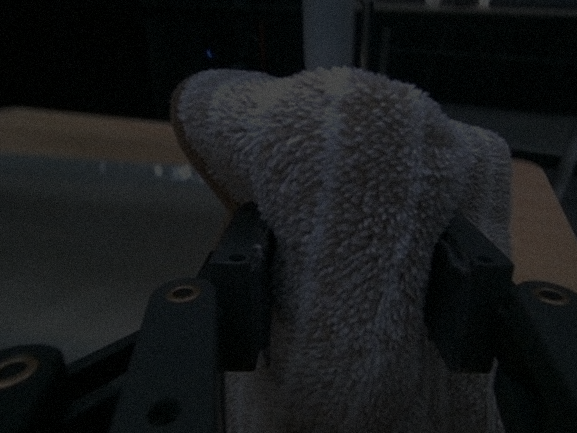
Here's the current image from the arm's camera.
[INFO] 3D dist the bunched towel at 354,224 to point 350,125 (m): 0.021
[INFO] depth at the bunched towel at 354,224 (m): 0.081
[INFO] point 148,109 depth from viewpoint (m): 1.527
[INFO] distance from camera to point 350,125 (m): 0.081
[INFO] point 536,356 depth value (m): 0.059
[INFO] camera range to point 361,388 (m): 0.082
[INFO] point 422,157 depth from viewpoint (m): 0.082
